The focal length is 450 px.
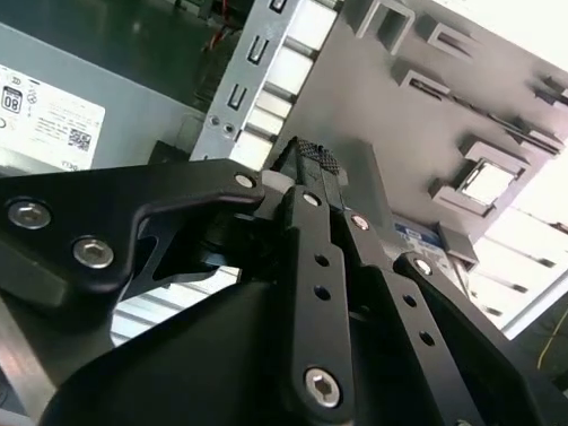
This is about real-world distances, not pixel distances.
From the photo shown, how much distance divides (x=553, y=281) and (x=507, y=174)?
171 mm

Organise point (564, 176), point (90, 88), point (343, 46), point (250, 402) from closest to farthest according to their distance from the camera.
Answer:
point (250, 402) < point (90, 88) < point (343, 46) < point (564, 176)

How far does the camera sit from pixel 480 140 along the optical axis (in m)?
0.363

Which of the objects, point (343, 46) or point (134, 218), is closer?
point (134, 218)

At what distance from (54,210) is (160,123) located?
0.139 metres

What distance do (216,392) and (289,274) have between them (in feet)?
0.094

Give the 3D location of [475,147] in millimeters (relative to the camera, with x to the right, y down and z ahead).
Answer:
(157, -54, 364)

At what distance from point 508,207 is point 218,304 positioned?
0.401 metres

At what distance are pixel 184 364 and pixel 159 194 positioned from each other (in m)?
0.039

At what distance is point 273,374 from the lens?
69mm

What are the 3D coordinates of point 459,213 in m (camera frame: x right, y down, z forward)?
(0.156, 0.000, 0.402)

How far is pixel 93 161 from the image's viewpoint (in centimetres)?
22.2

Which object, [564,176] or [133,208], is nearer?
[133,208]

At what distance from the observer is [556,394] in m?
0.094

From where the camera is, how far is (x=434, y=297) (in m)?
0.115

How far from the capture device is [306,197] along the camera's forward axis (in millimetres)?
125

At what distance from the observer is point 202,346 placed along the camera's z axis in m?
0.073

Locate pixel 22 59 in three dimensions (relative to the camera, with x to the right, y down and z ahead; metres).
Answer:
(-0.117, -0.069, 0.193)

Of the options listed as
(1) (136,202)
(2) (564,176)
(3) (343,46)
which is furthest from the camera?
(2) (564,176)

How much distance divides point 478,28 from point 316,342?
0.324 m

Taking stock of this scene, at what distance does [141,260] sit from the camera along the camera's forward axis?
0.096m

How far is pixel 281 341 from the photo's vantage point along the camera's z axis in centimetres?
7.3

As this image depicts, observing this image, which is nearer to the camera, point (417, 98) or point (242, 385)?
point (242, 385)
